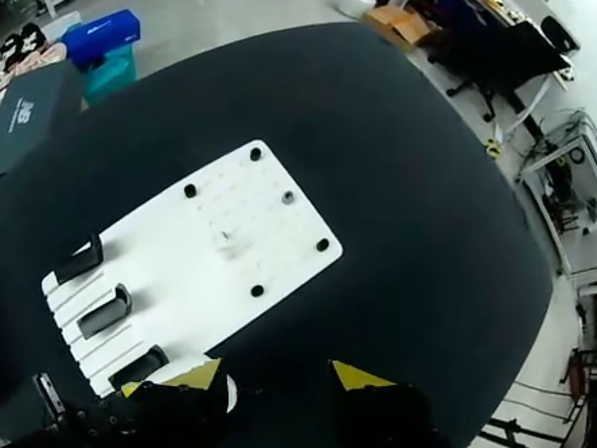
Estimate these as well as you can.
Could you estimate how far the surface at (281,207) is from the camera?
293 millimetres
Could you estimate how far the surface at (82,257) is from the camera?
210 millimetres
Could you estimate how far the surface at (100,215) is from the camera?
253 millimetres
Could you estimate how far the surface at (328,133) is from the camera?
348 millimetres
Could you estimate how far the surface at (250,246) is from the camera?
273 millimetres
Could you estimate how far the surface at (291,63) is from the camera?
380 millimetres
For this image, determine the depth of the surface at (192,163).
295 millimetres
